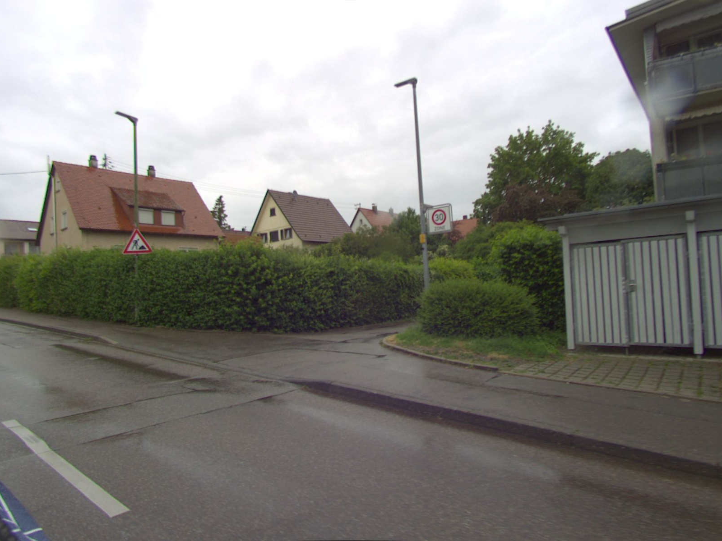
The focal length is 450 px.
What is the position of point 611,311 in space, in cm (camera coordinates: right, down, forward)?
(402, 63, 732)

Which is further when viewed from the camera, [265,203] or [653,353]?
[265,203]

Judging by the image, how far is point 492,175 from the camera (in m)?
40.0

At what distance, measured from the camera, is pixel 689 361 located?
6448mm

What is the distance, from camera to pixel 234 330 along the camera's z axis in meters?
12.8

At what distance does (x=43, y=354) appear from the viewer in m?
9.52

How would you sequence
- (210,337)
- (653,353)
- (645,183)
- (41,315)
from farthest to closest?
(645,183)
(41,315)
(210,337)
(653,353)

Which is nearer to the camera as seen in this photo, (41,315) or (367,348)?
(367,348)

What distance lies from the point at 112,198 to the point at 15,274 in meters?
11.8

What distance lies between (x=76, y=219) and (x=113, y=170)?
8674 mm

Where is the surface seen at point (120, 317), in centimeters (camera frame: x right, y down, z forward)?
(-740, 140, 1371)

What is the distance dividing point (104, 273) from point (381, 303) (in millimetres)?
9438

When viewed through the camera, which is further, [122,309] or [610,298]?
[122,309]

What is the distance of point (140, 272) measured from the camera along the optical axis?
1288cm

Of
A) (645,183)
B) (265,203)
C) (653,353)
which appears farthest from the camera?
(265,203)

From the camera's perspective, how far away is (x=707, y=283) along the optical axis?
6.58m

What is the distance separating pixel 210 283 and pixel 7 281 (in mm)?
16943

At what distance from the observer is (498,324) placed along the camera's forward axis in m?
8.58

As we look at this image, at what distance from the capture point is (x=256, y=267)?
12.8 m

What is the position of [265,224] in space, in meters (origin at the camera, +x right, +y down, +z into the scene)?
(-10.15, -4.77, 47.49)

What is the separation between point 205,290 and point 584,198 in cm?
3075

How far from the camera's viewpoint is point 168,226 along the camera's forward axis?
33301 millimetres

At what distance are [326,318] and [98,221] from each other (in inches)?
892
